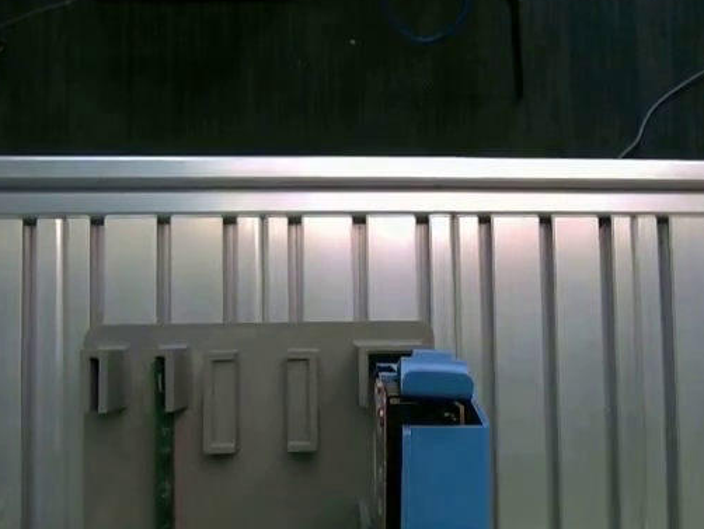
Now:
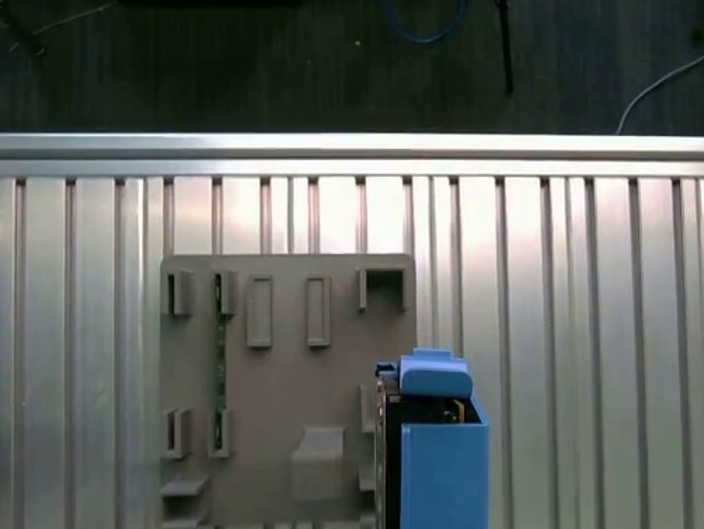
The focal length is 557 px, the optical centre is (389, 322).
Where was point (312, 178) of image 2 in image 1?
[293, 218]
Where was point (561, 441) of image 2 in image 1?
out of view
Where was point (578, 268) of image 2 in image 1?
[648, 338]
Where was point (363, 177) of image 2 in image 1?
[364, 216]
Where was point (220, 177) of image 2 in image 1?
[168, 216]
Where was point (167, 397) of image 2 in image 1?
[93, 523]
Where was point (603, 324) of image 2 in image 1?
[681, 412]
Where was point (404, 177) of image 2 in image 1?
[418, 216]
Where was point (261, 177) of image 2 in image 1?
[224, 216]
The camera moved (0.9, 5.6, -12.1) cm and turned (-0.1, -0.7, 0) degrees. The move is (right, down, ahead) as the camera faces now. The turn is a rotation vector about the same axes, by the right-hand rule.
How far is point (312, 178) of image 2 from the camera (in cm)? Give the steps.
Match in image 1: (293, 218)
Lens distortion: small
Corrected for the turn = (293, 218) rotated by (0.1, 0.7, 0) degrees = (300, 217)
Shift in y = 217 - 178 = 39 px
Pixels from centre = 217 - 322 = -105 px
Depth = (focal length * move down - pixels from centre * move ahead) / shift = (557 * 5.6 - (-105) * (-12.1)) / 39 = (3119.2 - 1270.5) / 39 = 1848.7 / 39 = 47.4 cm
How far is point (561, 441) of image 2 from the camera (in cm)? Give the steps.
Match in image 1: out of view, so can't triangulate
Depth by eye: about 47.0 cm
